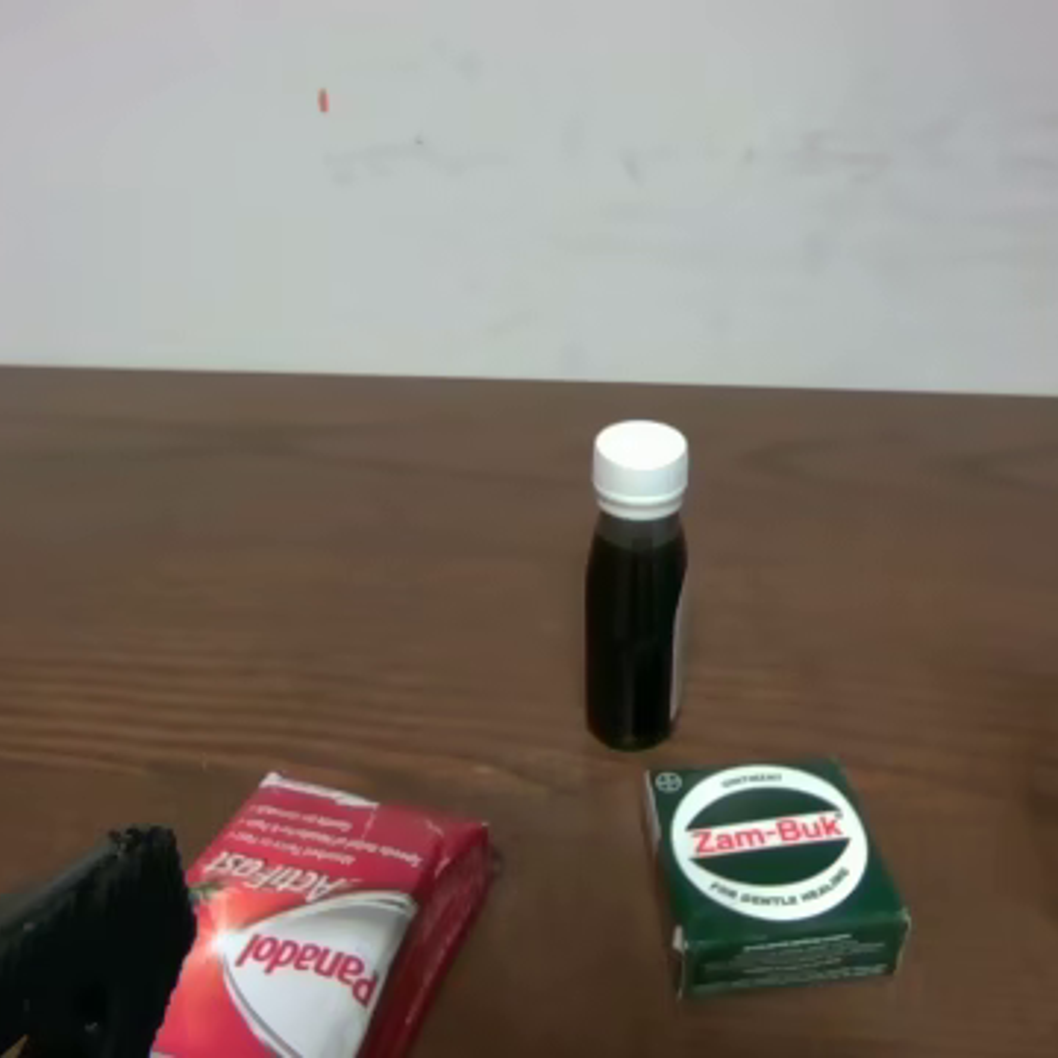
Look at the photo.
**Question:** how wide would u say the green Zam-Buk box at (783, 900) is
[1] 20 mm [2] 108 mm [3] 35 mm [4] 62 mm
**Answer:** [4]

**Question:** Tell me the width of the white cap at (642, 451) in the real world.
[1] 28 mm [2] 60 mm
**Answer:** [1]

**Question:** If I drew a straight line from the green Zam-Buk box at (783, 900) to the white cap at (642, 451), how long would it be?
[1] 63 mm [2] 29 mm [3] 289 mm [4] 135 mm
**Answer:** [4]

